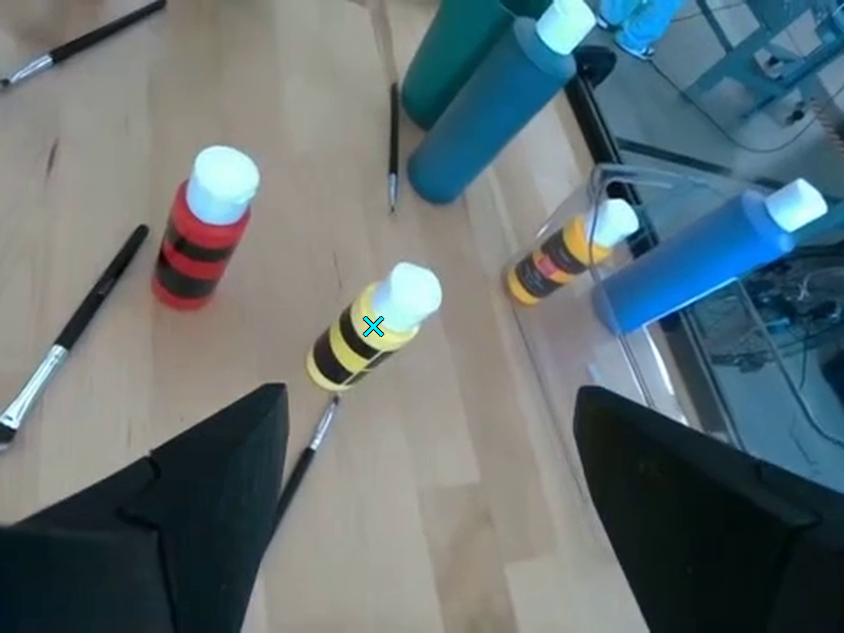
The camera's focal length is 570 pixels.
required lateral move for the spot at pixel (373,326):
left
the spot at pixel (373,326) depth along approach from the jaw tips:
16 cm
